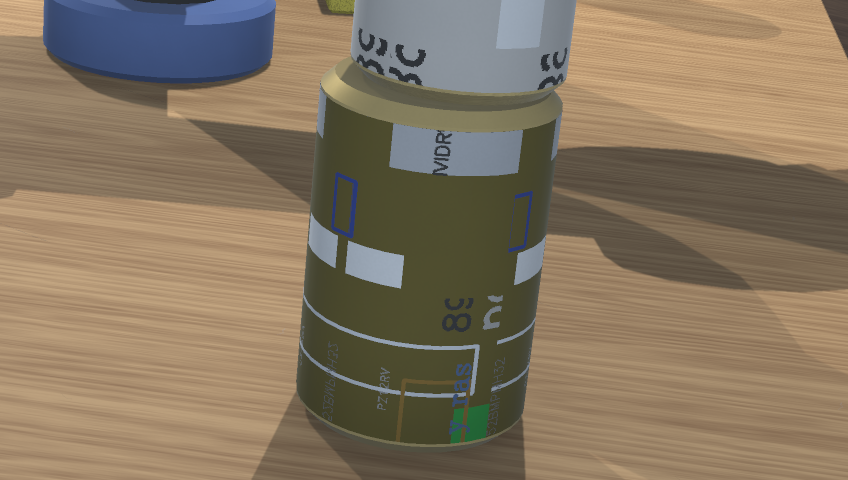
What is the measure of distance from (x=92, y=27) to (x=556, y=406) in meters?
0.39

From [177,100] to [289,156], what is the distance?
9.1cm

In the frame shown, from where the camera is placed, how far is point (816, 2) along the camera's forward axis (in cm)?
123.8

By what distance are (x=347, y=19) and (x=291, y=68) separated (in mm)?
119

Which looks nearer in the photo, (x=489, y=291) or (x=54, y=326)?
(x=489, y=291)

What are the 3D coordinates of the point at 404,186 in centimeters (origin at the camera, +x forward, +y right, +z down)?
(53.2, -0.6, -1.5)

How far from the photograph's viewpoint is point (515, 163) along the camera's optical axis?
1.759ft

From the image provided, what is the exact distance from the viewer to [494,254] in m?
0.54

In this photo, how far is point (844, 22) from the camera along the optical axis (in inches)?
93.26

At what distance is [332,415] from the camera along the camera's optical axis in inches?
22.29

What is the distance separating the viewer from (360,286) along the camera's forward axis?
54.7 centimetres

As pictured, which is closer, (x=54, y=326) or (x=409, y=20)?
(x=409, y=20)

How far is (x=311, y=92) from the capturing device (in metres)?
0.92

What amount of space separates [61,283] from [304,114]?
0.807 ft

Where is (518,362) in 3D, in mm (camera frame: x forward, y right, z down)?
(570, 29, 38)

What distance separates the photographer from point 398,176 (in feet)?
1.74

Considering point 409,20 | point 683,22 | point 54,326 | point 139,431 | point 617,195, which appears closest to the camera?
point 409,20
